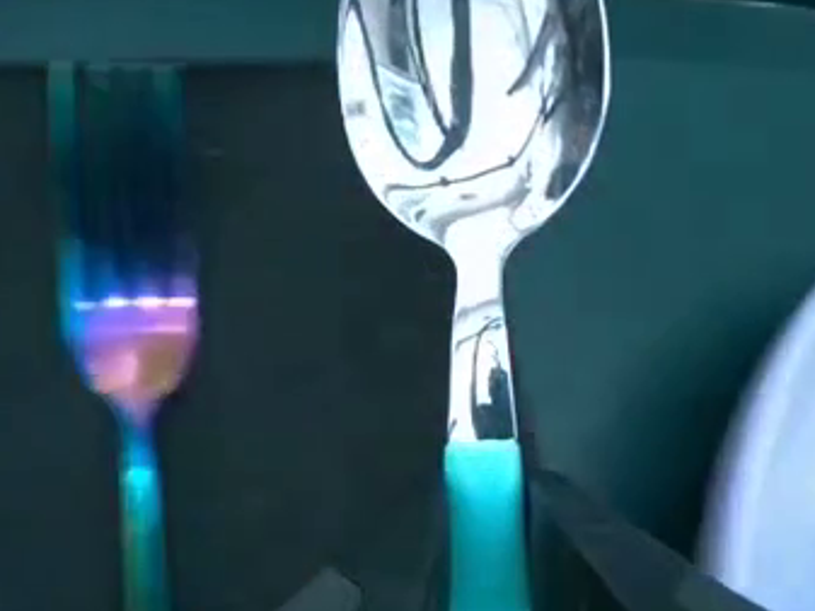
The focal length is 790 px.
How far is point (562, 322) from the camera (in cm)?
20.1
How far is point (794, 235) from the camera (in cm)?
23.3
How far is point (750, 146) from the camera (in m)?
0.237
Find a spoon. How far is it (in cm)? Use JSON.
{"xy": [475, 63], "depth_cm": 11.6}
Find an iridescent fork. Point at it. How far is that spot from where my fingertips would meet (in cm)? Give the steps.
Where the fingertips would meet: at (497, 507), depth ≈ 11.0 cm
Iridescent fork: at (114, 109), depth ≈ 17.5 cm
Forward = object depth − fingertip depth = 17.5 − 11.0 = 6.5 cm
Right of the fingertips ≈ -8.0 cm
Down from the fingertips ≈ -7.8 cm
Distance = √(forward² + right² + down²) = √(6.5² + (-8.0)² + (-7.8)²) = 12.9 cm
